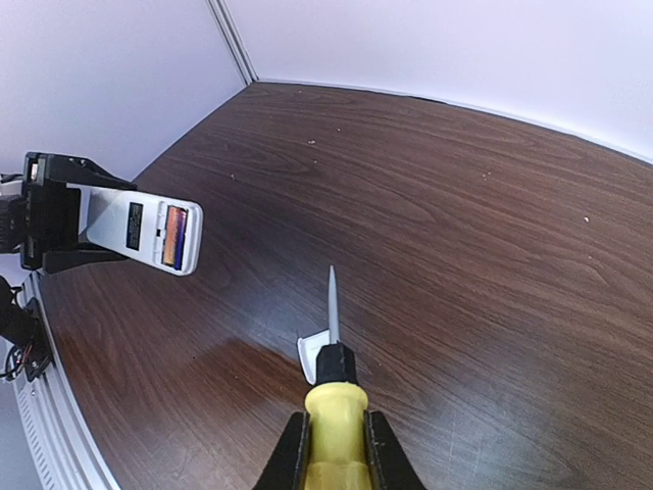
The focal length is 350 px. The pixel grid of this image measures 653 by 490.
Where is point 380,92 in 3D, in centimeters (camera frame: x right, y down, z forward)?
(9.1, -28.0, 60.1)

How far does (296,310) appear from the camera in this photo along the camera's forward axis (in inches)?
13.92

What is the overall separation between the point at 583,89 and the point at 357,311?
0.440m

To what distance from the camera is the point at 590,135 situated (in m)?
0.401

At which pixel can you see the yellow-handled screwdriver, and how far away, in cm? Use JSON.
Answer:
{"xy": [334, 409], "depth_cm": 8.6}

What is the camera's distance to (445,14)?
43.5 cm

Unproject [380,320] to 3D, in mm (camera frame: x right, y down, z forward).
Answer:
(46, 74, 322)

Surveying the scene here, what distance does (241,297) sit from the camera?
0.383 metres

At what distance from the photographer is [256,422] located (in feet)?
0.937

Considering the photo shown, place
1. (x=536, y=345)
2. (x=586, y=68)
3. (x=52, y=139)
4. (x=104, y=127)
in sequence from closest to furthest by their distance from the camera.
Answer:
(x=536, y=345), (x=586, y=68), (x=52, y=139), (x=104, y=127)

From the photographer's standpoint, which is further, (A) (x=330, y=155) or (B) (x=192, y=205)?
(A) (x=330, y=155)

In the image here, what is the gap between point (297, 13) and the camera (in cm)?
60.1

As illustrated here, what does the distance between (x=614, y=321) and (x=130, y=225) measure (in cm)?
43.7

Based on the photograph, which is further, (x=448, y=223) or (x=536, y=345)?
(x=448, y=223)

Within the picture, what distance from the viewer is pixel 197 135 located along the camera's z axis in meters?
0.694

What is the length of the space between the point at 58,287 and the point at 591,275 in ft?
2.658

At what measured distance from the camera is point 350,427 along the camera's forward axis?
8.2 centimetres

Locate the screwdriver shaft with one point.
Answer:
[333,314]

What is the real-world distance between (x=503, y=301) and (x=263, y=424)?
25.0 cm
